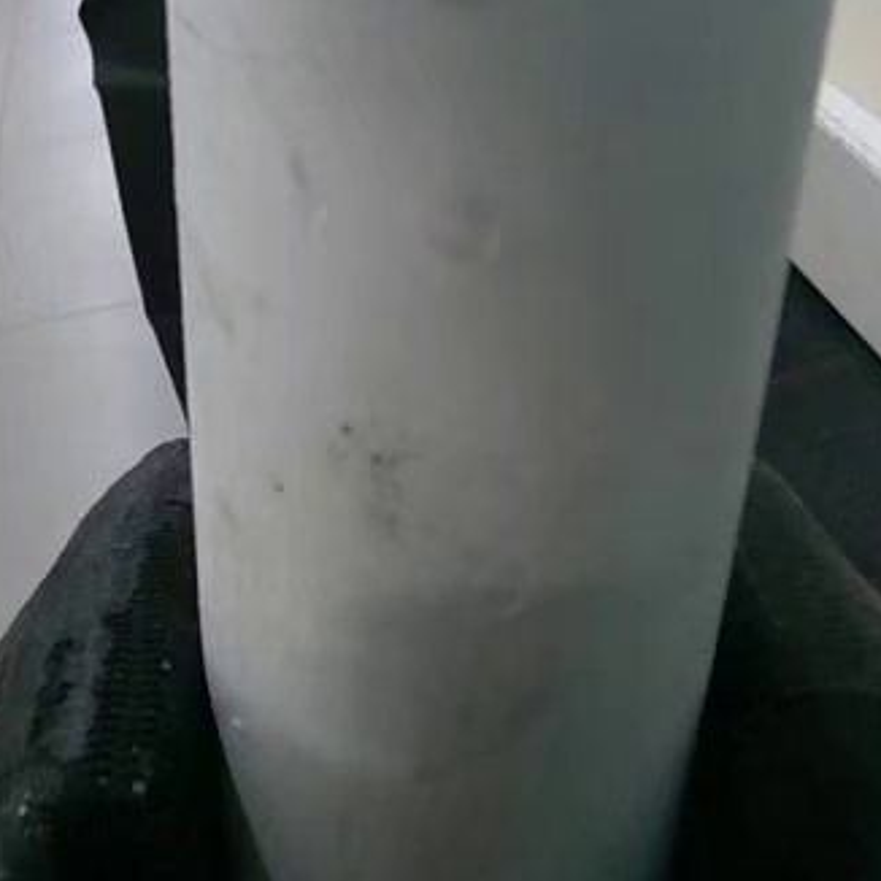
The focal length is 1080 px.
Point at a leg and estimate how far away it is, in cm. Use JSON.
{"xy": [504, 285], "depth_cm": 5.4}
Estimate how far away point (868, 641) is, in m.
0.062
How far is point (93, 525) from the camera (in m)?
0.076
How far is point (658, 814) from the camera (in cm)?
6.1
